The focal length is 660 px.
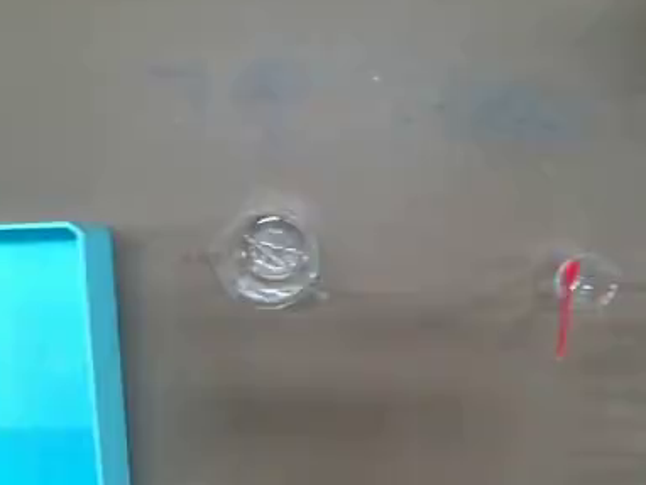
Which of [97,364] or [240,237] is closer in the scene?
[97,364]

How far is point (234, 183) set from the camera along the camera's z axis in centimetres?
59.0

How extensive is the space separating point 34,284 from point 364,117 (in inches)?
13.34

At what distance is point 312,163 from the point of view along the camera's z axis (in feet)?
1.94

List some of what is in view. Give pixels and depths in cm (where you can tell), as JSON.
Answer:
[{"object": "tiny vial", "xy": [580, 286], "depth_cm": 60.3}, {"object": "clear glass beaker", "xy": [271, 256]}, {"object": "blue bin", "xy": [107, 386], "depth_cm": 55.4}]

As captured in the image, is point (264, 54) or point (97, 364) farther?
point (264, 54)

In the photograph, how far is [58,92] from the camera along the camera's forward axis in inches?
22.87

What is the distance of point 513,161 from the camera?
59.2 cm

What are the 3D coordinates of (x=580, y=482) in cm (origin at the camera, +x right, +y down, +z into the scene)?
(24.8, 23.2, 62.0)

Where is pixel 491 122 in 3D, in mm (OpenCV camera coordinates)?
(145, -103, 589)

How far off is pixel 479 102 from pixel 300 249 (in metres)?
0.20

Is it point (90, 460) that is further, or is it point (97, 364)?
point (90, 460)

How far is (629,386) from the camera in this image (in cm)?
61.2

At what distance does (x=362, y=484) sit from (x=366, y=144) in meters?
0.32

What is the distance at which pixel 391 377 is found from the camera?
609mm

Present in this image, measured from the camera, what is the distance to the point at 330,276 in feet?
1.97

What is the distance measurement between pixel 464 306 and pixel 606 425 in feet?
0.59

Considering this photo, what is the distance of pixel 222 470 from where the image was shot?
0.62m
